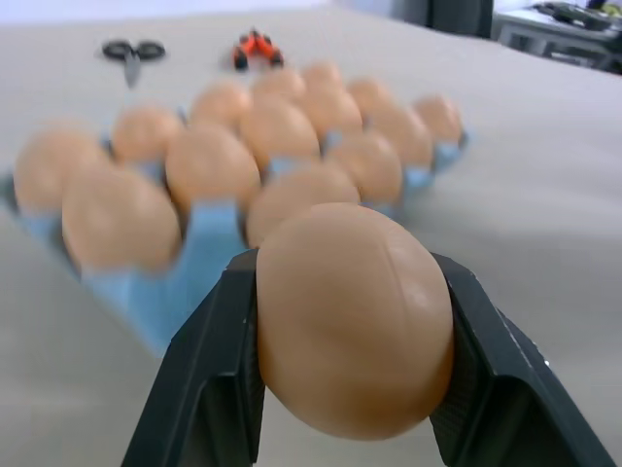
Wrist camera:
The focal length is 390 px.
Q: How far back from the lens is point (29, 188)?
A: It's about 5.8 inches away.
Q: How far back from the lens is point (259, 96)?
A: It's about 7.8 inches away.
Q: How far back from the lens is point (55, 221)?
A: It's about 5.7 inches away.
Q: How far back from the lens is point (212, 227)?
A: It's about 5.5 inches away.
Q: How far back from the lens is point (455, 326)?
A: It's about 2.7 inches away.
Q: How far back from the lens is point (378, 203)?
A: It's about 6.9 inches away.
